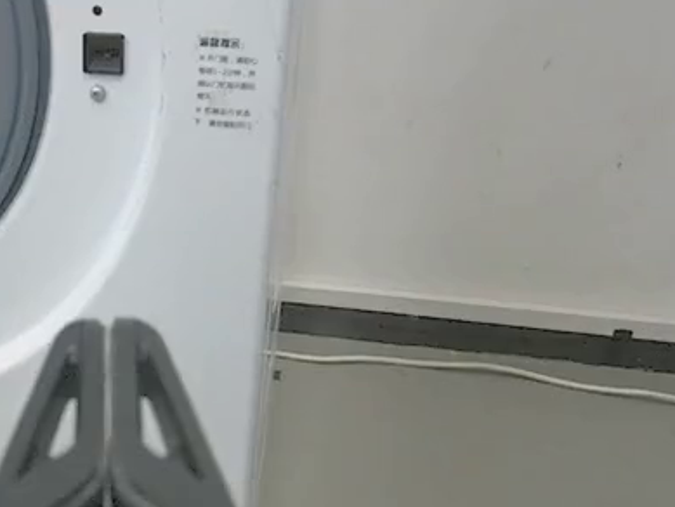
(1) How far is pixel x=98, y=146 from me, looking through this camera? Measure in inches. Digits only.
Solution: 18.2
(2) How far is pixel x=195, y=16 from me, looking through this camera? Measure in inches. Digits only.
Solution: 16.3
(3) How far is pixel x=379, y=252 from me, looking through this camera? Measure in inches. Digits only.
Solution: 42.1
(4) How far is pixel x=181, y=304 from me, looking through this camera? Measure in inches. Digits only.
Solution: 19.0
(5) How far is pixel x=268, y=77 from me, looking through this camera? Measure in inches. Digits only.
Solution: 16.8
